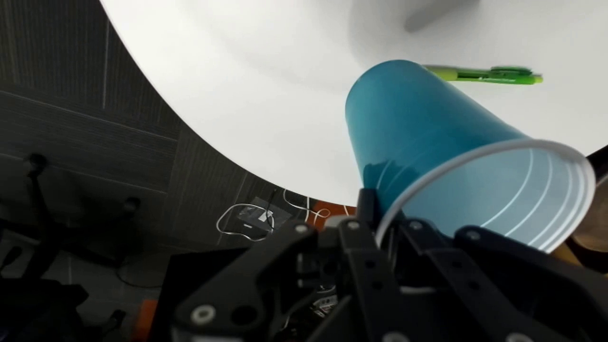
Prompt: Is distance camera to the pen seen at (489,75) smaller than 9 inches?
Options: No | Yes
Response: No

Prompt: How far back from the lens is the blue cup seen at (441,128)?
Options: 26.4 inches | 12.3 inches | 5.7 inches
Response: 5.7 inches

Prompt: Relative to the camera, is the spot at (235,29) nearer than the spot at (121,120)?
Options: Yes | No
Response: Yes

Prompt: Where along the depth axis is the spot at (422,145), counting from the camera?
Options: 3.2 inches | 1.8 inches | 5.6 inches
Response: 5.6 inches

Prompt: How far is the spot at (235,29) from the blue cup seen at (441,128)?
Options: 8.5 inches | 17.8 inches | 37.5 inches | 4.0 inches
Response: 8.5 inches

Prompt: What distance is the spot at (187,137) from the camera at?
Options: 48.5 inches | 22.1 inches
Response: 48.5 inches

